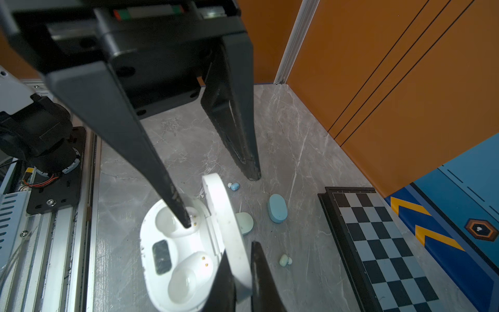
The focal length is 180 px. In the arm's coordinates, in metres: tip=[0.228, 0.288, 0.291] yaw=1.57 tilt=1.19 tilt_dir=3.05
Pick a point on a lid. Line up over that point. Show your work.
Lid: pixel (226, 216)
Going straight down, the gripper lands at: (206, 294)
Gap right in the picture: about -0.012 m, after correcting for the viewing angle (in raw pixels, the point is right of the landing spot)
Gap up in the picture: about 0.007 m
Picture right, in the arm's axes = (cos(yaw), sin(yaw)) = (cos(1.57), sin(1.57)) = (0.001, 1.000)
Picture up, in the arm's axes = (-sin(yaw), cos(yaw)) = (-1.000, 0.001)
Move = gap right * picture right + gap up * picture up = -0.012 * (0.001, 1.000) + 0.007 * (-1.000, 0.001) = (-0.007, -0.012) m
Goal = tip + move = (0.228, 0.288) + (-0.007, -0.012) = (0.221, 0.276) m
Length of the move = sqrt((-0.007)^2 + (-0.012)^2) = 0.014 m
Lined up to begin with (within 0.02 m)? 0.014 < 0.02, so yes
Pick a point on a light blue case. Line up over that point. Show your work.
Light blue case: pixel (277, 208)
Going straight down, the gripper lands at: (206, 294)
Gap right in the picture: about 0.140 m
Gap up in the picture: about 0.144 m
Picture right, in the arm's axes = (cos(yaw), sin(yaw)) = (cos(1.57), sin(1.57)) = (0.001, 1.000)
Picture up, in the arm's axes = (-sin(yaw), cos(yaw)) = (-1.000, 0.001)
Move = gap right * picture right + gap up * picture up = 0.140 * (0.001, 1.000) + 0.144 * (-1.000, 0.001) = (-0.144, 0.140) m
Goal = tip + move = (0.228, 0.288) + (-0.144, 0.140) = (0.084, 0.428) m
Length of the move = sqrt((-0.144)^2 + 0.140^2) = 0.201 m
Lined up to begin with (within 0.02 m)? 0.201 >= 0.02, so no
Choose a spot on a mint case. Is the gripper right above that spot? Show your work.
Mint case: pixel (244, 222)
Going straight down, the gripper lands at: (206, 294)
Gap right in the picture: about 0.063 m
Gap up in the picture: about 0.108 m
Picture right, in the arm's axes = (cos(yaw), sin(yaw)) = (cos(1.57), sin(1.57)) = (0.001, 1.000)
Picture up, in the arm's axes = (-sin(yaw), cos(yaw)) = (-1.000, 0.001)
Move = gap right * picture right + gap up * picture up = 0.063 * (0.001, 1.000) + 0.108 * (-1.000, 0.001) = (-0.108, 0.063) m
Goal = tip + move = (0.228, 0.288) + (-0.108, 0.063) = (0.120, 0.351) m
Length of the move = sqrt((-0.108)^2 + 0.063^2) = 0.125 m
Lined up (within 0.02 m)? 0.125 >= 0.02, so no
